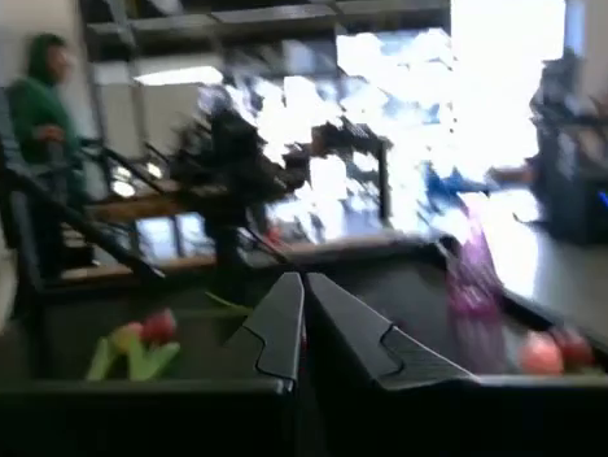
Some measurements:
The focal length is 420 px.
Along the camera's viewing axis, point (x=196, y=49) is 4.76 m out.
Relative to the camera, point (x=294, y=30) sits at a depth of 4.79 m.
Of point (x=92, y=164) and point (x=236, y=34), the one sitting further away is point (x=236, y=34).
The z-distance from the camera to point (x=525, y=213) is 4.01 m.
In the comparison between point (x=104, y=164) and point (x=525, y=269), the closer to the camera is point (x=104, y=164).
The vector from point (x=92, y=164) to point (x=236, y=34) has a length of 3.51 m.
